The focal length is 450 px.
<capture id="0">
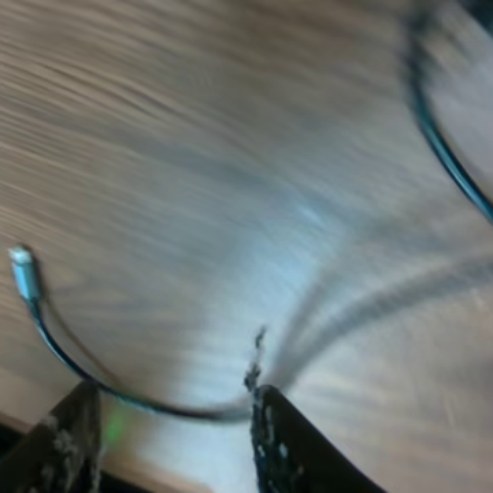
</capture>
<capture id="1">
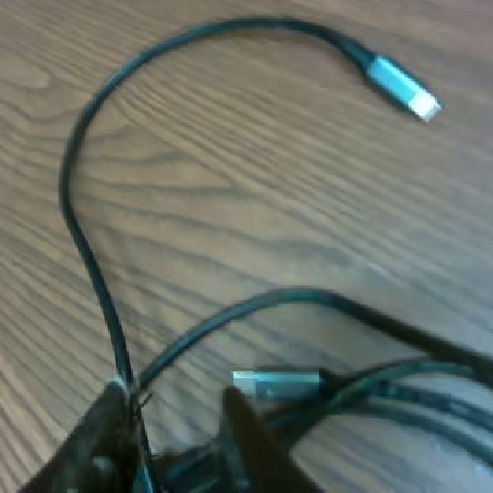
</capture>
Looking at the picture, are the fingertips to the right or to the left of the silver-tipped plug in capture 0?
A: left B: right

B

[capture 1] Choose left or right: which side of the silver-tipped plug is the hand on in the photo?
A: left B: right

A

